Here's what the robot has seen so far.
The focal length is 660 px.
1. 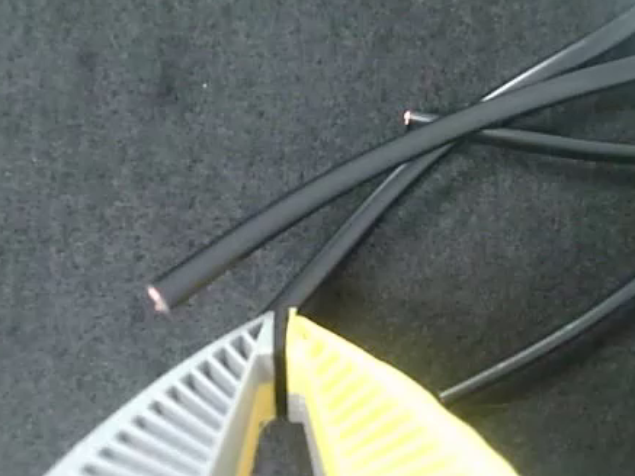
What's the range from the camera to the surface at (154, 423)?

From the viewpoint of this photo, the surface at (154, 423) is 9.1 cm away.

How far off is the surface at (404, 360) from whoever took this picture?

The surface at (404, 360) sits 13.6 cm from the camera.

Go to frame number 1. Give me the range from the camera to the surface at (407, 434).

From the lens, the surface at (407, 434) is about 8.8 cm away.

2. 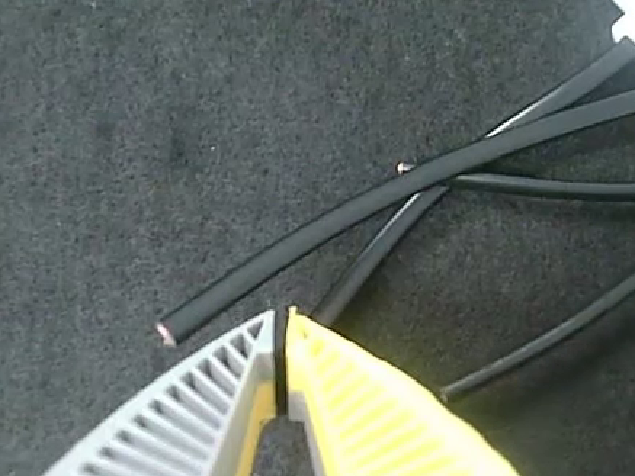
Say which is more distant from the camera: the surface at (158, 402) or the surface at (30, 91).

Depth comparison of the surface at (158, 402) and the surface at (30, 91): the farther is the surface at (30, 91).

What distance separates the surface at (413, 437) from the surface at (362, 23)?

The estimated distance from the surface at (362, 23) to the surface at (413, 437) is 9.9 cm.

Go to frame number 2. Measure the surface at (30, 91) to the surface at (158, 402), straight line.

The segment joining the surface at (30, 91) and the surface at (158, 402) has a length of 9.6 cm.

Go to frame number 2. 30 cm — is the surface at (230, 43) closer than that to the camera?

Yes.

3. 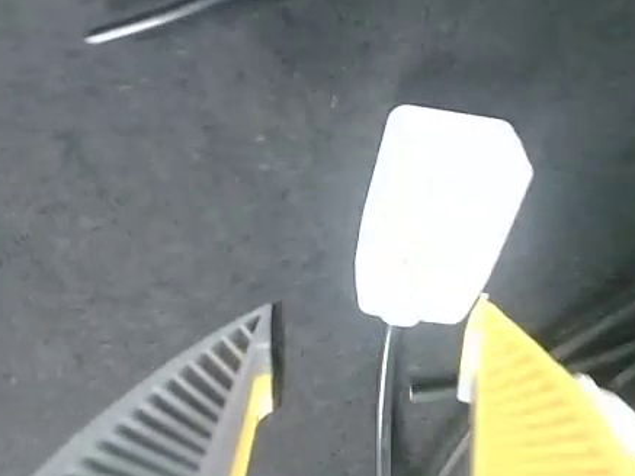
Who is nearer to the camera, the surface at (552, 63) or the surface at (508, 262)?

The nearer to the camera, of the surface at (552, 63) and the surface at (508, 262), is the surface at (552, 63).

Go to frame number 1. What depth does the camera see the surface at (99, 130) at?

The surface at (99, 130) appears at a camera distance of 14.3 cm.

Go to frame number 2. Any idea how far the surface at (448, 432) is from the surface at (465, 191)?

The distance from the surface at (448, 432) to the surface at (465, 191) is 6.6 cm.

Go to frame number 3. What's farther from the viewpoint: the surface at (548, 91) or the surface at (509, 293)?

Checking the surface at (548, 91) against the surface at (509, 293), the farther from the camera turns out to be the surface at (509, 293).

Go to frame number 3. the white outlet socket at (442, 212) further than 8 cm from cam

Yes.

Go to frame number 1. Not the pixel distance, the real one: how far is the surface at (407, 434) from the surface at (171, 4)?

A straight line from the surface at (407, 434) to the surface at (171, 4) would be 10.4 cm long.

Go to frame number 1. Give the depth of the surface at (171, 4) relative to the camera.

The camera is separated from the surface at (171, 4) by 14.3 cm.

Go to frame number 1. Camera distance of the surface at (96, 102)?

Looking through the camera, the surface at (96, 102) is about 14.3 cm away.

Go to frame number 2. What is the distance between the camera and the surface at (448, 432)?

The picture puts the surface at (448, 432) at a depth of 9.4 cm.

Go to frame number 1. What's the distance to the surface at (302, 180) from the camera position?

The depth of the surface at (302, 180) is 14.0 cm.

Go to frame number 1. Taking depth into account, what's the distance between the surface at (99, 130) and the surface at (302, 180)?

The actual distance between the surface at (99, 130) and the surface at (302, 180) is close to 4.6 cm.

